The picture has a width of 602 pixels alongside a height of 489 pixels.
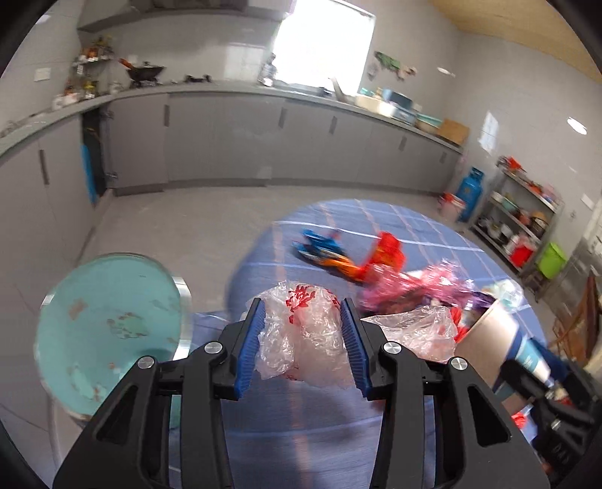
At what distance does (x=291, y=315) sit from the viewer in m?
0.115

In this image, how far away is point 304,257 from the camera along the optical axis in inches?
11.87

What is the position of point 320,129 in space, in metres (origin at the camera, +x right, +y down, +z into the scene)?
(0.150, -0.929, 1.664)

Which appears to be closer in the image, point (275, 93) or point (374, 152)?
point (275, 93)

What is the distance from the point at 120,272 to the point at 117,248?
1.042 meters

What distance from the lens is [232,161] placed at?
158.8cm

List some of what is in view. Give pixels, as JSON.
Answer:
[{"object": "clear plastic bag", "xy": [305, 331]}]

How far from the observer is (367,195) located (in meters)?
2.158

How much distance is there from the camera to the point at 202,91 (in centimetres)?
115.7

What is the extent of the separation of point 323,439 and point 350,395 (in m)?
0.049

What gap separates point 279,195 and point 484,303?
1702mm

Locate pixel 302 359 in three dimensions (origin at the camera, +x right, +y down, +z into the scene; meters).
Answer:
(0.001, 0.057, 0.110)

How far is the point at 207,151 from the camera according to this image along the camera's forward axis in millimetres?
1457

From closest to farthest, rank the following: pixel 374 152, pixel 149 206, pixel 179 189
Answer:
pixel 149 206 < pixel 179 189 < pixel 374 152

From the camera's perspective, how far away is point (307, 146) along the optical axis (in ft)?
5.680

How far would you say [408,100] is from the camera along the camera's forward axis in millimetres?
2067

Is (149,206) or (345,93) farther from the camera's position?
(345,93)

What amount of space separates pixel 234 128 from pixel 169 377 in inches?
65.97
